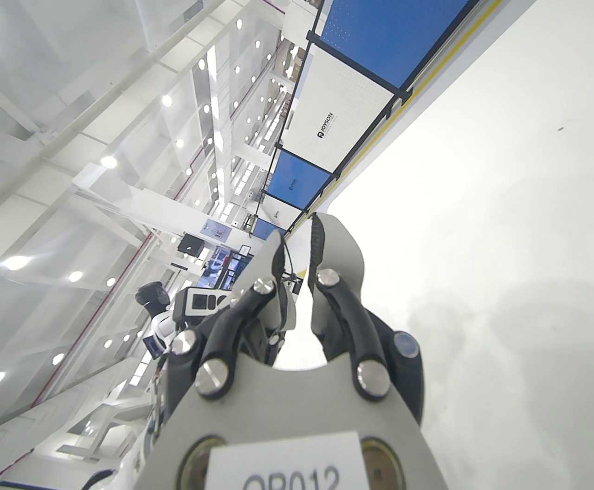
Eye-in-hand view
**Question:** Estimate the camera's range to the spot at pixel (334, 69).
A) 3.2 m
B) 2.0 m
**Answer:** B) 2.0 m

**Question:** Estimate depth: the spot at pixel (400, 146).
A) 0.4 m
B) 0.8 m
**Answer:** A) 0.4 m

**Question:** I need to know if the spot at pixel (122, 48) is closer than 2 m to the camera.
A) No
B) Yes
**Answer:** A) No

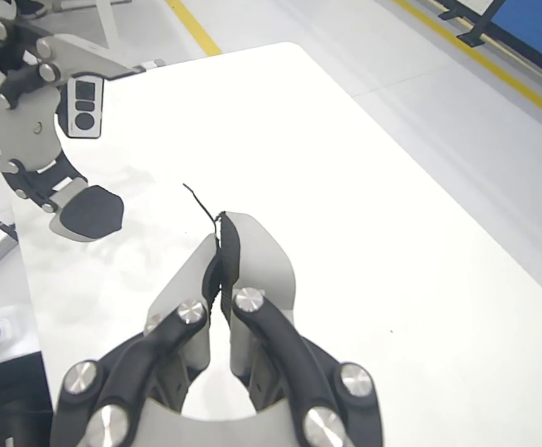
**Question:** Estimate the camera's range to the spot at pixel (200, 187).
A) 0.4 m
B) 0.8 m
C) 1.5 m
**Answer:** A) 0.4 m

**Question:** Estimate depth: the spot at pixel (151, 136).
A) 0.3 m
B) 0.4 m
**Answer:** B) 0.4 m

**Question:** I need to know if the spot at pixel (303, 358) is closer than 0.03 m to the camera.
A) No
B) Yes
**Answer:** A) No

